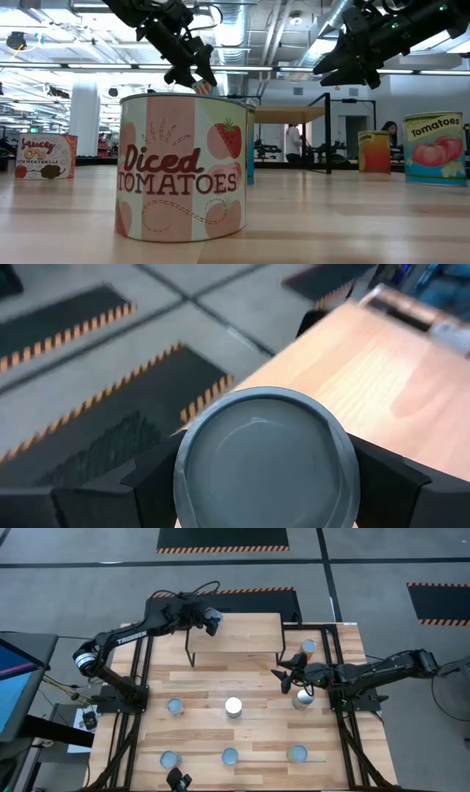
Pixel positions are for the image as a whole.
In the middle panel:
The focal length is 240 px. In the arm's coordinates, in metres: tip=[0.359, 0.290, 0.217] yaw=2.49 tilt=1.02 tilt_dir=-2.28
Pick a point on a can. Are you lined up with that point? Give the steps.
Can: at (269, 458)
Going straight down, the gripper lands at: (259, 439)
Gap right in the picture ≈ 0.000 m
Gap up in the picture ≈ -0.016 m
Picture right, in the arm's axes = (cos(yaw), sin(yaw)) = (cos(2.49), sin(2.49)) = (-0.795, 0.606)
Picture up, in the arm's axes = (-sin(yaw), cos(yaw)) = (-0.606, -0.795)
Move = gap right × picture right + gap up × picture up = 0.000 × (-0.795, 0.606) + (-0.016) × (-0.606, -0.795) = (0.010, 0.013) m
Goal = tip + move = (0.359, 0.290) + (0.010, 0.013) = (0.369, 0.303) m
Distance to move = √(0.010² + 0.013²) = 0.016 m
Lined up (within 0.02 m)? 0.016 < 0.02, so yes
